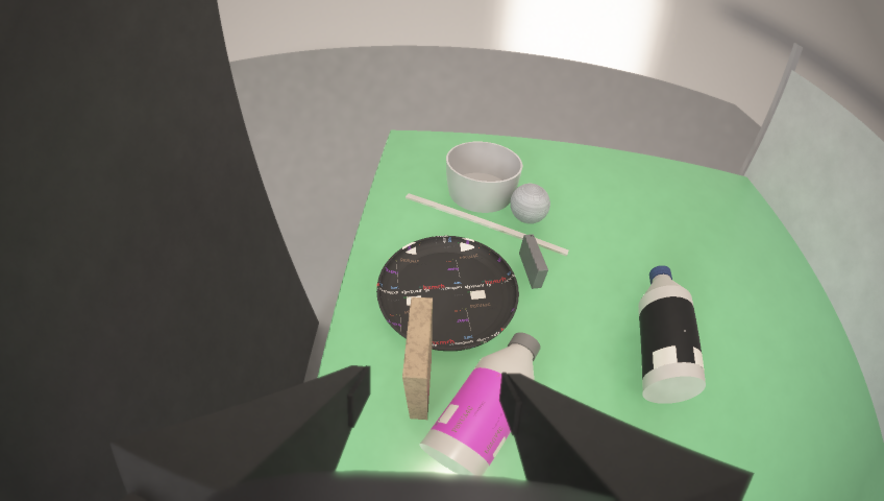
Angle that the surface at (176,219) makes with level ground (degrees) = 90
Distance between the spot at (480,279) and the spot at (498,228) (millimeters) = 95
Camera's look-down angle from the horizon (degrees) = 47
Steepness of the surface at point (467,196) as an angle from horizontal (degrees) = 83
